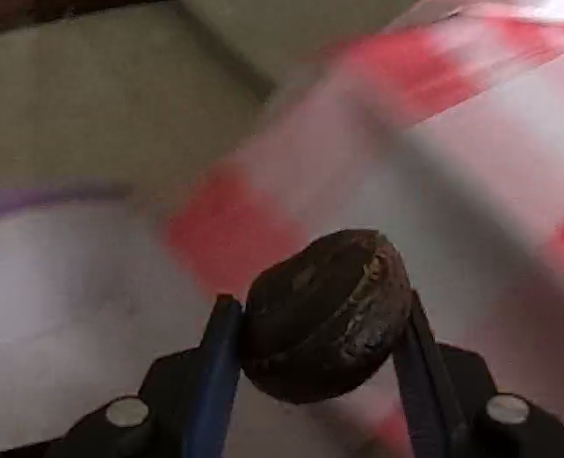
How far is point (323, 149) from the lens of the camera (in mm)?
176

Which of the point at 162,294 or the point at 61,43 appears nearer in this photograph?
the point at 162,294

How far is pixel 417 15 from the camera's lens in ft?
0.814

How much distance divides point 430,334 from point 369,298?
0.045ft

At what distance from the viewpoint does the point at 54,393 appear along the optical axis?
295 mm

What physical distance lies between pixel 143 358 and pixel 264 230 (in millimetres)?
189

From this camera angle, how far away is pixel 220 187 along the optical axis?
184 mm

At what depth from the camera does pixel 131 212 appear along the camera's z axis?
277 millimetres

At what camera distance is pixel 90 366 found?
1.028ft

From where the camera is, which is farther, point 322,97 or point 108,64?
point 108,64

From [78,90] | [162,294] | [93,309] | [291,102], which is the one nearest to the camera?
[291,102]

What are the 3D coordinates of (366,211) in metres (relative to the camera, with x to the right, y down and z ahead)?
(0.027, -0.006, 0.172)

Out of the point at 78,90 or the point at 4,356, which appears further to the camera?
the point at 78,90

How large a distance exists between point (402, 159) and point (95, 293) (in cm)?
22.8

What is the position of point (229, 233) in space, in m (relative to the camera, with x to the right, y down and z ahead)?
(-0.017, 0.002, 0.180)

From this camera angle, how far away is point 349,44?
0.189 metres

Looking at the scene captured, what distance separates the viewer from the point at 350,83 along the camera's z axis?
176mm

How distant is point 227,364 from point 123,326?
10.15 inches

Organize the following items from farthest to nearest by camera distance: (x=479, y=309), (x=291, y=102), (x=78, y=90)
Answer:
(x=78, y=90) → (x=291, y=102) → (x=479, y=309)

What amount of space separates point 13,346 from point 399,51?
277 millimetres

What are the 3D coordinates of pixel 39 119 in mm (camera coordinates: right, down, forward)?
(-505, -216, 1025)

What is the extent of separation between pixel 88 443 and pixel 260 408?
7.41 inches

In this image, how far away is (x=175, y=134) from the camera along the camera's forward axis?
3.629 feet
